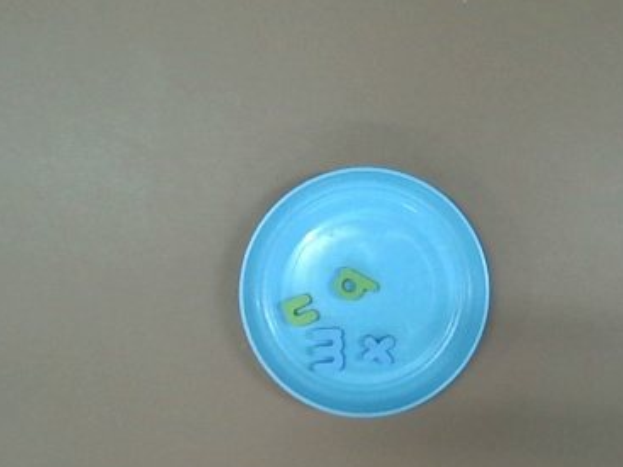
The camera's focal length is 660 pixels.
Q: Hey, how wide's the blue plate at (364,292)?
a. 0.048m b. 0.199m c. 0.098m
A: b
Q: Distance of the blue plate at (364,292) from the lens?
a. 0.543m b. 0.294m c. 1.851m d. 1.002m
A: a
